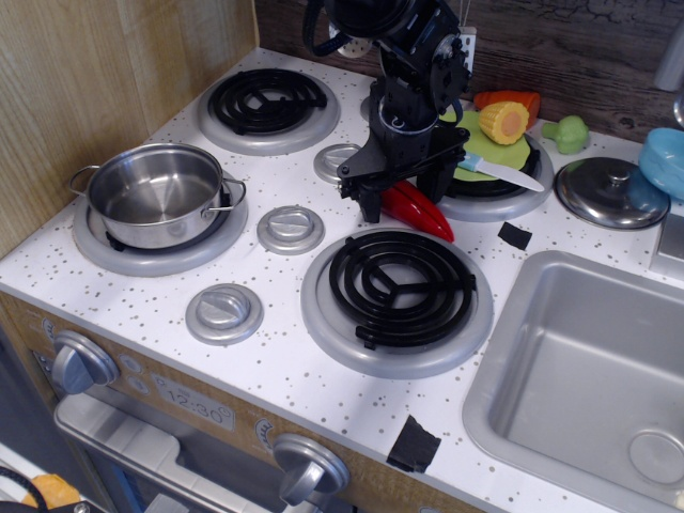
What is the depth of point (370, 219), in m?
0.51
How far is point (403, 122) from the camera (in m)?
0.42
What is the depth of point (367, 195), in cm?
47.2
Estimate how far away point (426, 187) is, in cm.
52.3
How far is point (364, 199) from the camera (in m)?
0.48
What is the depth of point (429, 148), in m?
0.46
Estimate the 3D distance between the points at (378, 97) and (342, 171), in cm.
5.7
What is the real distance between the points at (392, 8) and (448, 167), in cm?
20.3
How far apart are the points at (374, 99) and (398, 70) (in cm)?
5.1
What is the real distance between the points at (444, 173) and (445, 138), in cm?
2.7
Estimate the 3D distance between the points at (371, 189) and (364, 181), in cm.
0.8
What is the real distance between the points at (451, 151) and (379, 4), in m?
0.21
